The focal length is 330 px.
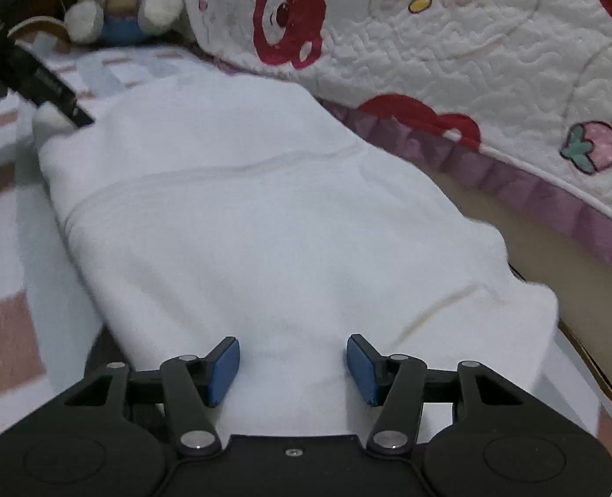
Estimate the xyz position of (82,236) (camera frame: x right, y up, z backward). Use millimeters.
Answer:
(-125, 9, -153)

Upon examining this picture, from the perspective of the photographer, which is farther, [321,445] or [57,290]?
[57,290]

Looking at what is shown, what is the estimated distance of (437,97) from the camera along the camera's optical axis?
0.37 meters

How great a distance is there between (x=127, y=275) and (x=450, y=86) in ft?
1.32

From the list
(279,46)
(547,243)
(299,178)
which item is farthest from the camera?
(279,46)

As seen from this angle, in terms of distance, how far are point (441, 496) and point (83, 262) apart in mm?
182

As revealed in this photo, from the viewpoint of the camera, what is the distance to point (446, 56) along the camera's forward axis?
338 mm

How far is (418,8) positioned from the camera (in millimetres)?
339

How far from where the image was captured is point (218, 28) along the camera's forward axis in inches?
25.41

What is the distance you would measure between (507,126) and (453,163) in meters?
0.09

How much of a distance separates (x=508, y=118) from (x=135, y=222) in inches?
15.31

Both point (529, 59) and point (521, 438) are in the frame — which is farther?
point (529, 59)

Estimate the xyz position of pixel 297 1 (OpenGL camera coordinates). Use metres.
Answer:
(-0.012, 0.445, -0.468)

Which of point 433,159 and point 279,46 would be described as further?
point 279,46

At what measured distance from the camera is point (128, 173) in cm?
19.1

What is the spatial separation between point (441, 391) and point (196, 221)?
0.15m

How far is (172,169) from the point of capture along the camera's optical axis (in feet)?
0.67

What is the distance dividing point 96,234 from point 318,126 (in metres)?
0.25

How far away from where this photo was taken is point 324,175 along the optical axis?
0.845 feet

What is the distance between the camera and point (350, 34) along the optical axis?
42.9 centimetres

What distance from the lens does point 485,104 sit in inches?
12.85

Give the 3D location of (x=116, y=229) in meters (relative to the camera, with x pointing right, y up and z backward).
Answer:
(-0.104, 0.012, -0.160)

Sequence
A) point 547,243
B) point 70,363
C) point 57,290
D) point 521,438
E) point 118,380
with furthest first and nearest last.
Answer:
1. point 547,243
2. point 57,290
3. point 70,363
4. point 118,380
5. point 521,438
